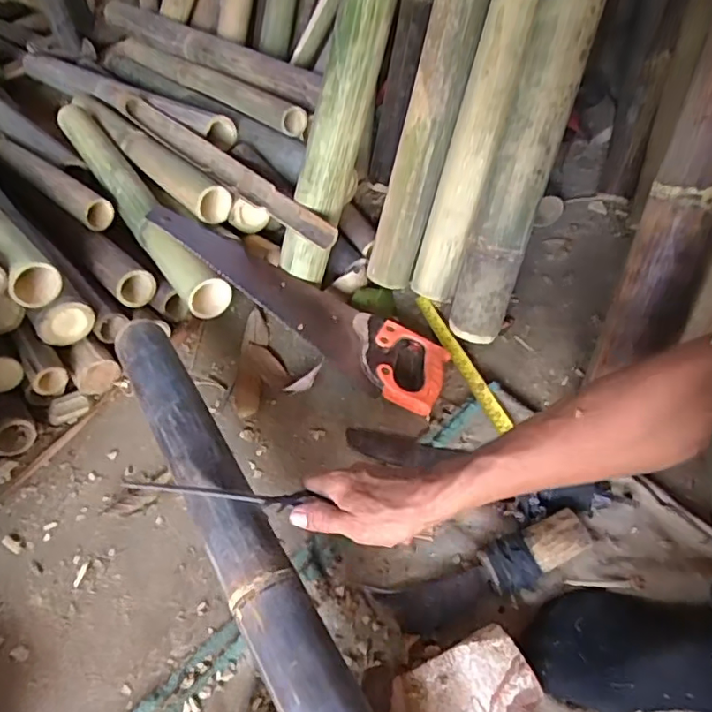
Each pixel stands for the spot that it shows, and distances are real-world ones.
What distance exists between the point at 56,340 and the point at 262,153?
0.465 metres

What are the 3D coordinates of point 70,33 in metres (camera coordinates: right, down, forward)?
(-0.804, -0.909, 1.565)

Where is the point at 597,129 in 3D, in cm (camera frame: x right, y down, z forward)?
(47.2, -44.5, 111.5)

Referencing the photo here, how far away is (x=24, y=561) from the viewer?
2.109 ft

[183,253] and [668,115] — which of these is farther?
[668,115]

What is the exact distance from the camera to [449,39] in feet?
2.267

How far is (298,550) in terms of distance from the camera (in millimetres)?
632

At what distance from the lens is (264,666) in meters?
0.467

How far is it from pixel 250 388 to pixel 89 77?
3.180ft

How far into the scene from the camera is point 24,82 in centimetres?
157.7

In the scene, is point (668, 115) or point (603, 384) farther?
point (668, 115)

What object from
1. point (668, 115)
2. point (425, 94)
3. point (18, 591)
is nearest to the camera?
point (18, 591)

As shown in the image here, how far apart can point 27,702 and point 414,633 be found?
0.385 metres

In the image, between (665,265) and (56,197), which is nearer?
(665,265)

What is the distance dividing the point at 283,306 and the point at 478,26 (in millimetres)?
433

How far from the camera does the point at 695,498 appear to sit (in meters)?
0.644

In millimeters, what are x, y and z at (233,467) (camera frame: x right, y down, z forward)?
(-128, 116, 588)

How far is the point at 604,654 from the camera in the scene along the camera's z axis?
515 mm

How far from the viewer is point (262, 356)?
2.720 feet

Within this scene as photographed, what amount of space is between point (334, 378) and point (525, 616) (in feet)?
1.233

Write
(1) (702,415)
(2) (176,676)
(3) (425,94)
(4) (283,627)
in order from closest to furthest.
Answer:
(1) (702,415) < (4) (283,627) < (2) (176,676) < (3) (425,94)

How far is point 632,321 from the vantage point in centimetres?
58.5

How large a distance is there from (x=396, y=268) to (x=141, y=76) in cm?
92.9
